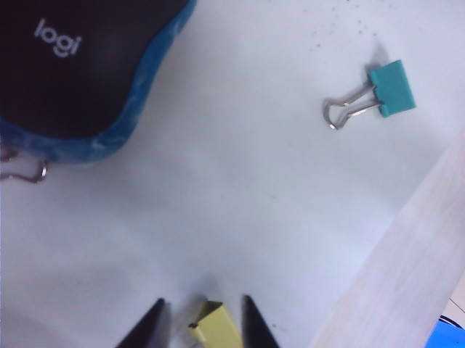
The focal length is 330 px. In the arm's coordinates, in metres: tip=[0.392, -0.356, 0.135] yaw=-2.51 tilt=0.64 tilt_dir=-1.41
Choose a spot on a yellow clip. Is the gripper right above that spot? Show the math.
Yellow clip: at (216, 328)
Where the gripper would land: (180, 268)
Error right in the image ≈ 0.015 m
Error up in the image ≈ -0.023 m
Image right, in the arm's axes = (cos(yaw), sin(yaw)) = (cos(-2.51), sin(-2.51)) = (-0.807, -0.590)
Image up, in the arm's axes = (-sin(yaw), cos(yaw)) = (0.590, -0.807)
Move = error right × image right + error up × image up = 0.015 × (-0.807, -0.590) + (-0.023) × (0.590, -0.807) = (-0.026, 0.010) m
Goal = tip + move = (0.392, -0.356) + (-0.026, 0.010) = (0.366, -0.346) m
Length of the move = √((-0.026)² + 0.010²) = 0.028 m
Lined up (within 0.02 m)? 0.028 ≥ 0.02, so no
